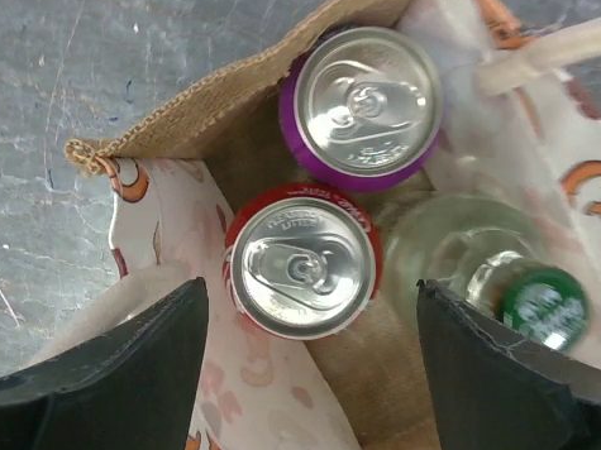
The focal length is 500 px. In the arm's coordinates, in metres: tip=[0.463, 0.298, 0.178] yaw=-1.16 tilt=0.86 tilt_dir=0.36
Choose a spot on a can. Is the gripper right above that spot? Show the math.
Can: at (361, 105)
Where the gripper would land: (307, 283)
Error right in the image ≈ 0.021 m
Error up in the image ≈ 0.065 m
Image right, in the arm's axes = (cos(yaw), sin(yaw)) = (cos(-1.16), sin(-1.16)) = (0.399, -0.917)
Image up, in the arm's axes = (-sin(yaw), cos(yaw)) = (0.917, 0.399)
Move = error right · image right + error up · image up = 0.021 · (0.399, -0.917) + 0.065 · (0.917, 0.399) = (0.068, 0.007) m
New position = tip + move = (0.463, 0.298) + (0.068, 0.007) = (0.531, 0.305) m
Length of the move = √(0.068² + 0.007²) = 0.068 m
Lined up (within 0.02 m)? 0.068 ≥ 0.02, so no
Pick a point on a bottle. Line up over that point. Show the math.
Bottle: at (473, 244)
Where the gripper would land: (307, 283)
Error right in the image ≈ 0.057 m
Error up in the image ≈ 0.015 m
Image right, in the arm's axes = (cos(yaw), sin(yaw)) = (cos(-1.16), sin(-1.16)) = (0.399, -0.917)
Image up, in the arm's axes = (-sin(yaw), cos(yaw)) = (0.917, 0.399)
Move = error right · image right + error up · image up = 0.057 · (0.399, -0.917) + 0.015 · (0.917, 0.399) = (0.036, -0.046) m
New position = tip + move = (0.463, 0.298) + (0.036, -0.046) = (0.499, 0.252) m
Length of the move = √(0.036² + (-0.046)²) = 0.058 m
Lined up to begin with (within 0.02 m)? 0.058 ≥ 0.02, so no
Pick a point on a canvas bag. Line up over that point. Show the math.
Canvas bag: at (214, 121)
Where the gripper would land: (307, 283)
Error right in the image ≈ -0.032 m
Error up in the image ≈ 0.057 m
Image right, in the arm's axes = (cos(yaw), sin(yaw)) = (cos(-1.16), sin(-1.16)) = (0.399, -0.917)
Image up, in the arm's axes = (-sin(yaw), cos(yaw)) = (0.917, 0.399)
Move = error right · image right + error up · image up = -0.032 · (0.399, -0.917) + 0.057 · (0.917, 0.399) = (0.040, 0.052) m
New position = tip + move = (0.463, 0.298) + (0.040, 0.052) = (0.503, 0.350) m
Length of the move = √(0.040² + 0.052²) = 0.066 m
Lined up to begin with (within 0.02 m)? 0.066 ≥ 0.02, so no
